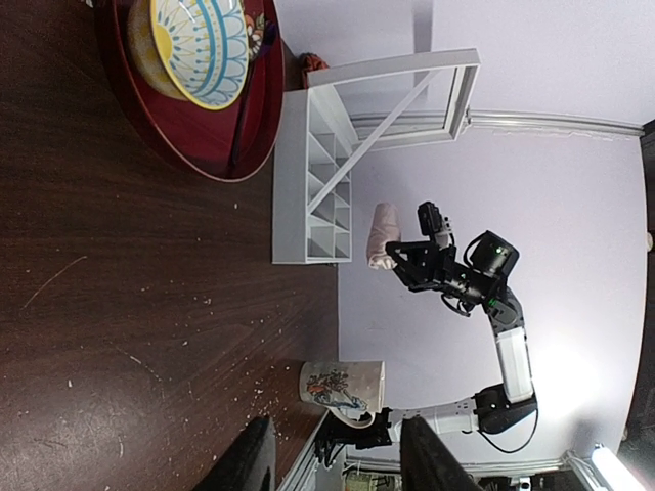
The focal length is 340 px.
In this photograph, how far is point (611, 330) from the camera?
2.506 ft

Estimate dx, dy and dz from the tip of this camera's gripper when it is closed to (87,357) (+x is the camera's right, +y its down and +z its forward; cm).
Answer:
(-15.5, 1.1, 7.4)

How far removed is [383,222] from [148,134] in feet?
1.263

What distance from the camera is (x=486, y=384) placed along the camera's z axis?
2.809ft

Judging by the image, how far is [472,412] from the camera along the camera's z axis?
604 millimetres

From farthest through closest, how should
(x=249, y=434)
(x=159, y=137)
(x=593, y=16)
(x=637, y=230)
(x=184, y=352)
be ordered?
1. (x=637, y=230)
2. (x=593, y=16)
3. (x=184, y=352)
4. (x=159, y=137)
5. (x=249, y=434)

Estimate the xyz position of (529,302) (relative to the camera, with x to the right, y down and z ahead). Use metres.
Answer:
(0.520, 0.128, 0.826)

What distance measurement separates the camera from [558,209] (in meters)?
0.803

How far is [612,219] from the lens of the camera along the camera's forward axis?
76.2cm

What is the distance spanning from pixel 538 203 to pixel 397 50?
55.7cm

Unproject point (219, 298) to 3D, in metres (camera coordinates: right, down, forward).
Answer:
(-0.117, 0.043, 0.328)

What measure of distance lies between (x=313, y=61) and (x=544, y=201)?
687 millimetres

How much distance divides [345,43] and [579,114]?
0.683 metres

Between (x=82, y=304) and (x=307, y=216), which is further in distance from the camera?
(x=307, y=216)

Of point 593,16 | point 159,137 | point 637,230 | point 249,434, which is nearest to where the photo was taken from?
point 249,434

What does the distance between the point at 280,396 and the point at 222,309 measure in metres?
0.212

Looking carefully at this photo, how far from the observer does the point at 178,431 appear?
24.6 centimetres

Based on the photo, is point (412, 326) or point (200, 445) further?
point (412, 326)

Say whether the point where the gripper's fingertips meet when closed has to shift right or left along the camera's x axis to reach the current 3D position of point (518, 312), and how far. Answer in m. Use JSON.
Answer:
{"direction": "right", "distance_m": 0.307}

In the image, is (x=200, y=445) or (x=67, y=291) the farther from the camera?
(x=200, y=445)

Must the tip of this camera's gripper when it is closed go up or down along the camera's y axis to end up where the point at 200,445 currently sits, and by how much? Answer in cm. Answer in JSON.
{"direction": "down", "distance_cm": 12.7}

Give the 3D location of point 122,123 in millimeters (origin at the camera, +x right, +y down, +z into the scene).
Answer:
(-149, -91, 195)

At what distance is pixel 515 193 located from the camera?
83.0 centimetres

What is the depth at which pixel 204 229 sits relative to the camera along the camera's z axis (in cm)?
30.5

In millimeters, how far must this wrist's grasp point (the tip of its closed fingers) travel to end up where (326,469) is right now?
762

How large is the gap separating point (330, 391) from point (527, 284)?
24.17 inches

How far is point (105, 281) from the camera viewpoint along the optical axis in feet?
0.616
